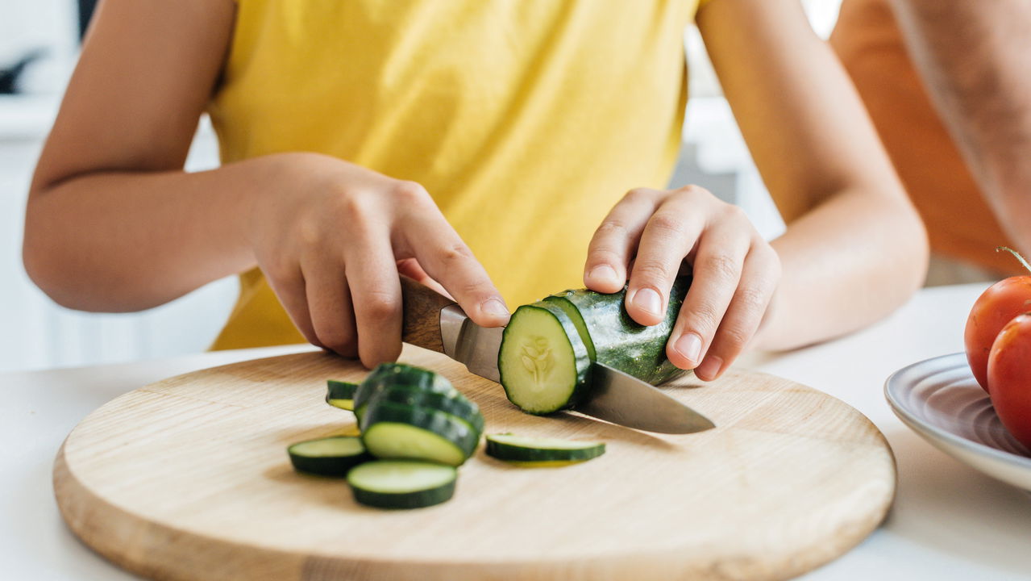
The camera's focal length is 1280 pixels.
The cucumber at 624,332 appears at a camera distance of 24.7 inches.
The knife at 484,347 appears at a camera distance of 25.7 inches.
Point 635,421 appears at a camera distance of 23.3 inches.
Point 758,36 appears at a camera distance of 35.0 inches.
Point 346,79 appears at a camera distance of 33.4 inches.
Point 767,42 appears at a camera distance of 34.8 inches.
